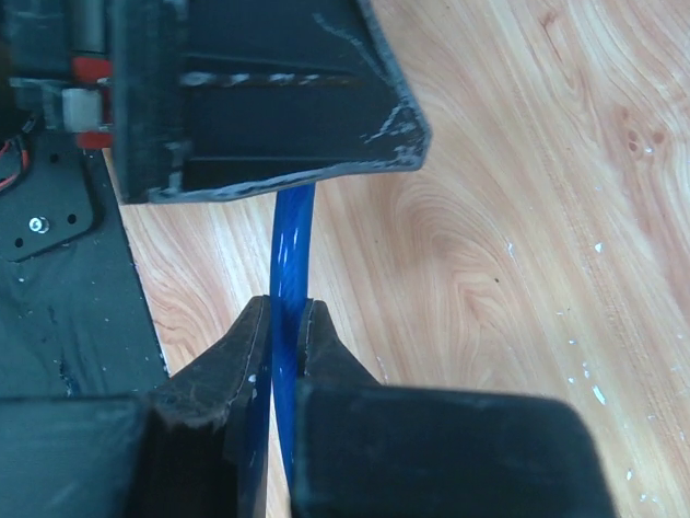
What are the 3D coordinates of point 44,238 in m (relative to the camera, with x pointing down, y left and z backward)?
(-0.013, 0.184, -0.269)

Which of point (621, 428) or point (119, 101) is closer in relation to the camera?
point (119, 101)

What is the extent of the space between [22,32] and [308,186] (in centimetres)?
8.0

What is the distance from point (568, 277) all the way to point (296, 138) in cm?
18.1

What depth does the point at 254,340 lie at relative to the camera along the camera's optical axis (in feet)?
0.347

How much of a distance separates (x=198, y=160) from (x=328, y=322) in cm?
5.1

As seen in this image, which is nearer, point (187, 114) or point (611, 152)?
point (187, 114)

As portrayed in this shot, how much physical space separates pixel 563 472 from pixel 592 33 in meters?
0.266

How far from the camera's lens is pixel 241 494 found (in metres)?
0.084

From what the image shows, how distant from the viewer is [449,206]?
24.7 cm

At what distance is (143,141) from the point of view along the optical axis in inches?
3.19

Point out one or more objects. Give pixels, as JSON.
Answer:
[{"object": "cable", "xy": [292, 241]}]

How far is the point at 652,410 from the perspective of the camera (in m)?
0.232

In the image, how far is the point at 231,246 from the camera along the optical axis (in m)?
0.261

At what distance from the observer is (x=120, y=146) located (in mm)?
80

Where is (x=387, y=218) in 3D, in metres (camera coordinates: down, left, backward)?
(-0.021, -0.022, -0.251)

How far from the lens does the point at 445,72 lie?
25.0 cm
